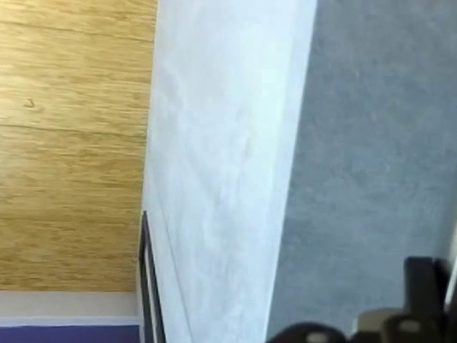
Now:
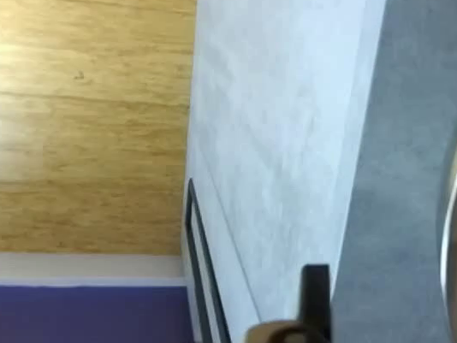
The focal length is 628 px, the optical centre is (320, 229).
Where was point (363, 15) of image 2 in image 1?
[295, 23]
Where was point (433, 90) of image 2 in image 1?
[374, 107]
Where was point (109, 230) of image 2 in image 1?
[59, 265]
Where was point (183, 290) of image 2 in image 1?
[135, 329]
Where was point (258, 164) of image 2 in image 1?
[199, 194]
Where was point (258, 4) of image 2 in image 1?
[203, 25]
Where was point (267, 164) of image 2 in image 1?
[207, 194]
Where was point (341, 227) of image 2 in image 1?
[272, 264]
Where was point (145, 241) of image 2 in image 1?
[98, 277]
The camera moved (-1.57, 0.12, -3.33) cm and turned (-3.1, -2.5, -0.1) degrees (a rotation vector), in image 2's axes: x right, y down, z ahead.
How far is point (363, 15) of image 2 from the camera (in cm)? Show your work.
In image 1: (295, 23)
Lens distortion: small
Corrected for the turn = (295, 23) rotated by (3.1, 2.5, 0.1) degrees = (323, -15)
Parallax in x = 323 − 363 = -40 px
Pixels from centre = 323 − 320 = 3 px
Depth = (focal length × move right − pixels from centre × move ahead) ÷ parallax = (628 × (-1.57) − 3 × (-3.33)) ÷ (-40) = (-985.96 − (-9.99)) ÷ (-40) = -975.97 ÷ (-40) = 24.4 cm
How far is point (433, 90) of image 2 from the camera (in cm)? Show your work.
In image 1: (374, 107)
Lens distortion: small
Corrected for the turn = (374, 107) rotated by (3.1, 2.5, 0.1) degrees = (403, 71)
Parallax in x = 403 − 433 = -30 px
Pixels from centre = 403 − 320 = 83 px
Depth = (focal length × move right − pixels from centre × move ahead) ÷ parallax = (628 × (-1.57) − 83 × (-3.33)) ÷ (-30) = (-985.96 − (-276.39)) ÷ (-30) = -709.57 ÷ (-30) = 23.7 cm
